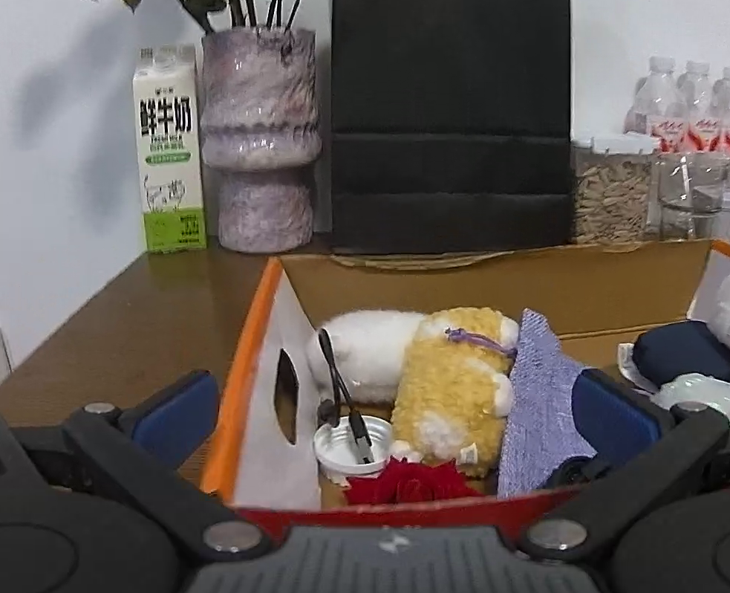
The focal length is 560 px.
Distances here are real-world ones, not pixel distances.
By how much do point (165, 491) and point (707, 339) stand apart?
0.310 metres

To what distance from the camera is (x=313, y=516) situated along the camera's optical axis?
143mm

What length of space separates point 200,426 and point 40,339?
0.796 metres

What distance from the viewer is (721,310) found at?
0.271 metres

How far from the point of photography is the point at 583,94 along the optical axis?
0.623 m

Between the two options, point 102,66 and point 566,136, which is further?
point 102,66

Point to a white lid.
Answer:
(346, 443)

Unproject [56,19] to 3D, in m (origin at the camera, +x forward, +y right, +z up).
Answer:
(0.598, -0.426, 0.358)

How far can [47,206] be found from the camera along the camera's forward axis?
0.694m

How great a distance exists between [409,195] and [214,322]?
9.60 inches

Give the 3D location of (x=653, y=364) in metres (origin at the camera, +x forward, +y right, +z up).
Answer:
(0.284, 0.162, -0.042)

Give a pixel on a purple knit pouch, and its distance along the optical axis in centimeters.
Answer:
(539, 409), 24.9 centimeters

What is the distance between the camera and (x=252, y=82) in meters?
0.514

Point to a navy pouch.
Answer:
[676, 365]

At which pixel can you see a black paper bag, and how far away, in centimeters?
[450, 97], 52.9 centimeters

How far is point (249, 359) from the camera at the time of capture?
224 mm

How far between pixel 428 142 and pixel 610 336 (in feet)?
0.909

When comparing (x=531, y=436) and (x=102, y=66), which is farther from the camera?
(x=102, y=66)

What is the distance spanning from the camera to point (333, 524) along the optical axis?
14.2 centimetres

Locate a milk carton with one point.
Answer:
(169,157)

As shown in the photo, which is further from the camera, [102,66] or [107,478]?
[102,66]

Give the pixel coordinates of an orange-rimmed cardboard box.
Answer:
[253,335]

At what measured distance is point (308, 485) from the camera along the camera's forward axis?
0.753 ft
